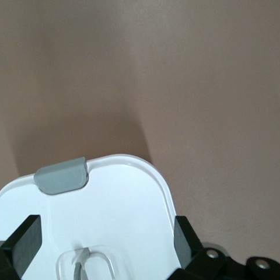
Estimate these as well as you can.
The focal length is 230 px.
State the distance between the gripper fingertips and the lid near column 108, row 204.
103 millimeters

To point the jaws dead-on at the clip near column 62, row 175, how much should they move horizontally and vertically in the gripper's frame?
59 millimeters to the left / 15 millimeters up

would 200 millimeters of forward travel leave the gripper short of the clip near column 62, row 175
no

